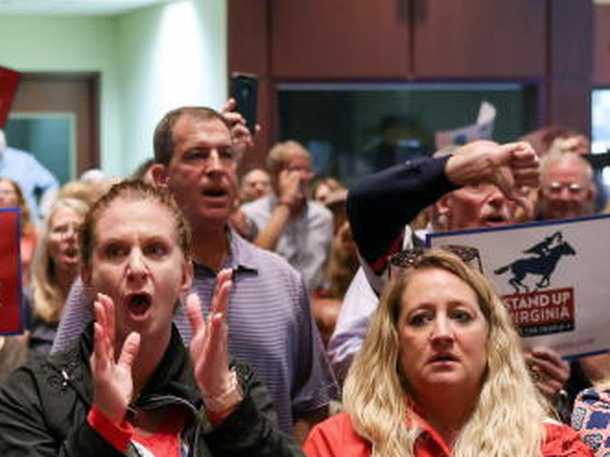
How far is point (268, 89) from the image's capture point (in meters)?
13.7

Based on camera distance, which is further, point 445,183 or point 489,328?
point 445,183

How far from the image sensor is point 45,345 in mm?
5524

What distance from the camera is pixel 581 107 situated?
1460 cm

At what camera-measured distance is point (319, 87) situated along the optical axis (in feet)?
45.9

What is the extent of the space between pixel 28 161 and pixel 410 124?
322 cm

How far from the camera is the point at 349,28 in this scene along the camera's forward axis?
45.4 feet

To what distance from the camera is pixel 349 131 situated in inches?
555

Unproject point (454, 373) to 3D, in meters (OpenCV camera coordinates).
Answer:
(0.31, 0.30, 3.65)

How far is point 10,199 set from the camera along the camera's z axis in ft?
26.1

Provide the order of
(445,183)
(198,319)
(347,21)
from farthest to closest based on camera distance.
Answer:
(347,21) > (445,183) > (198,319)

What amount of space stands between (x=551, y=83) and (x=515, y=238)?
10.1m

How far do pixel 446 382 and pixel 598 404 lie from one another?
21.8 inches

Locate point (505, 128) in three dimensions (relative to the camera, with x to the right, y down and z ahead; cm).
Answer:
(161, -80, 1451)

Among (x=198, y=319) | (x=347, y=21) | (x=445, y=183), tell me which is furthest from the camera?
(x=347, y=21)

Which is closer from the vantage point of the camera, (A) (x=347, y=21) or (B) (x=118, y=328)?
(B) (x=118, y=328)

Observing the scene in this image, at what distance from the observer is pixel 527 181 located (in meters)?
5.20

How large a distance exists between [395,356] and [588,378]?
3.63ft

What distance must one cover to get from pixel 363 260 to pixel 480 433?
1077mm

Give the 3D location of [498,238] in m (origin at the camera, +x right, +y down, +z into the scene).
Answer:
(0.48, 0.03, 4.51)

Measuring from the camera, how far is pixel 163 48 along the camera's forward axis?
14.3 m

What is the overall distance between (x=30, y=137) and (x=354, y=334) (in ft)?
35.3
